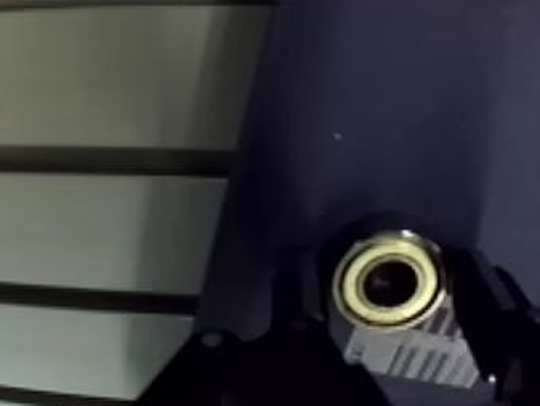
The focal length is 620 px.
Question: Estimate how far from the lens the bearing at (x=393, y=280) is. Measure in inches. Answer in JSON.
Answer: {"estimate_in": 7.0}

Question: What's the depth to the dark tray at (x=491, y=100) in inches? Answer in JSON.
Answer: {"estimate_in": 6.3}

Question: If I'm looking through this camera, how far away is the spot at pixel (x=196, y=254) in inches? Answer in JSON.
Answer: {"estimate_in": 7.5}

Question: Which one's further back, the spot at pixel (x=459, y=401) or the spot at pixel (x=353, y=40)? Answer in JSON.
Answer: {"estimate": "spot at pixel (x=459, y=401)"}

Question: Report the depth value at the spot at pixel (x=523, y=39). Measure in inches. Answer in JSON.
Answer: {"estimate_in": 6.0}

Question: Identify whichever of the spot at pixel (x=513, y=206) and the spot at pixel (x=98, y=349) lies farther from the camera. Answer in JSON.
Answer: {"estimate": "spot at pixel (x=98, y=349)"}

